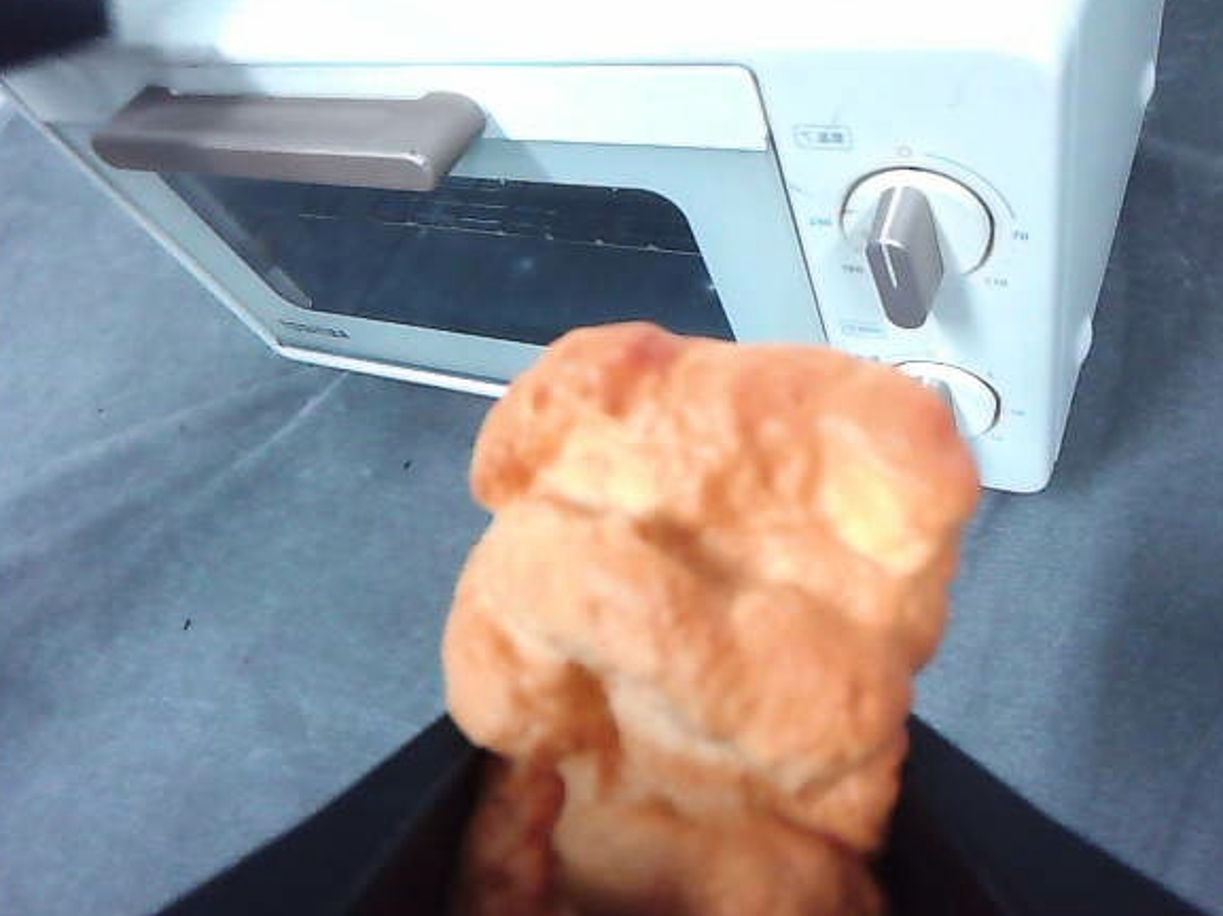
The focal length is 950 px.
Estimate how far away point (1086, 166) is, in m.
0.228
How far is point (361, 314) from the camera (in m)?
0.421
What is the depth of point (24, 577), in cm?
48.9
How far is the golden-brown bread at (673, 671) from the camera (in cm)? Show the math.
True size: about 4.3 cm
Edges: (446, 634), (911, 710)
Apparent size = sqrt((911 - 446)^2 + (710 - 634)^2) = 471 px
Distance = focal length * true size / apparent size = 950 * 4.3 / 471 = 8.7 cm
